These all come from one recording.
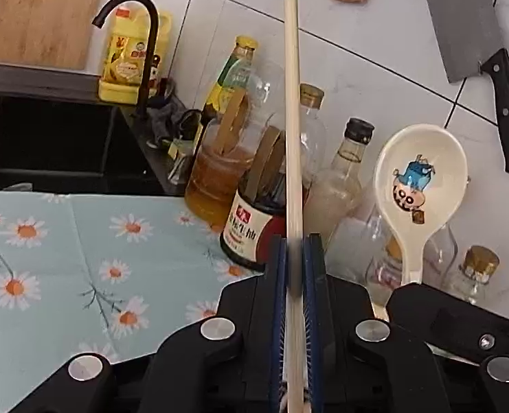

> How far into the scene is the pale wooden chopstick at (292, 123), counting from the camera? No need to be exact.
14 cm
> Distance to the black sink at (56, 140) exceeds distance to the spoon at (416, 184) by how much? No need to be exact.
76 cm
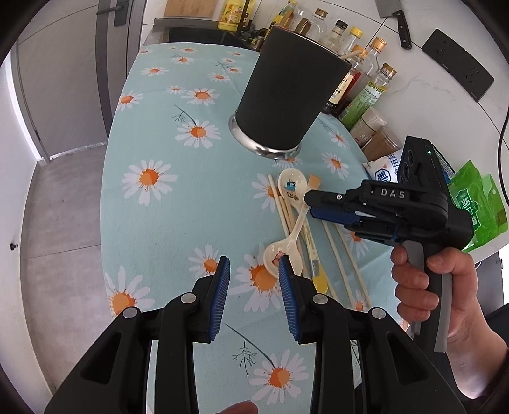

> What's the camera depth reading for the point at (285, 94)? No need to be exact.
19 cm
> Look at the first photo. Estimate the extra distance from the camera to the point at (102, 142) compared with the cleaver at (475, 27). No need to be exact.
63 cm
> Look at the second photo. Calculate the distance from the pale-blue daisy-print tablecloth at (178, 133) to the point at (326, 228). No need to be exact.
23 cm
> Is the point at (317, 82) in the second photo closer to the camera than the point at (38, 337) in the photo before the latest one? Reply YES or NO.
YES
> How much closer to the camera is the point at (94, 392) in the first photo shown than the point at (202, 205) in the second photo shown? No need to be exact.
13 cm
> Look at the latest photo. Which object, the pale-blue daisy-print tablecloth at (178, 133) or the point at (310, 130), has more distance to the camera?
The point at (310, 130)
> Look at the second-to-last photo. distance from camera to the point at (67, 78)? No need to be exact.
92 cm
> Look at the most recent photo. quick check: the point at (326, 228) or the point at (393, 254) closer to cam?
The point at (393, 254)
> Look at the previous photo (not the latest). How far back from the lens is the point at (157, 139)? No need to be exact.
84 cm
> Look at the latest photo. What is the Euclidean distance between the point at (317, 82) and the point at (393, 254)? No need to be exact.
19 cm
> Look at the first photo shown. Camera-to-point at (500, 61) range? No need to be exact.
34 cm
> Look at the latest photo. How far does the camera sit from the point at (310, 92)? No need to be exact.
18 cm
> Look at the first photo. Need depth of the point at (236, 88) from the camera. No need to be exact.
58 cm
